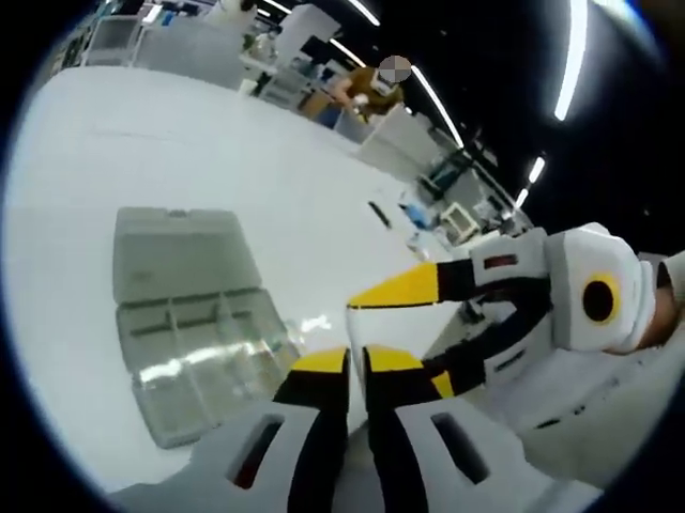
The distance between the lens and the point at <329, 284> is 36.7 cm.
The distance between the lens and the point at <214, 420> is 13.3 cm.
The distance between the lens and the point at <341, 166> is 85.3 cm.
The distance between the lens and the point at <279, 93> is 221.6 cm.
The distance between the lens and the point at <292, 97> is 236.8 cm.
The distance between the lens and the point at <412, 243> is 73.4 cm.
The point at <367, 336> and the point at <341, 166> sit about 69.3 cm from each other.
The z-distance from the camera to the point at <367, 336> is 34.5 cm.
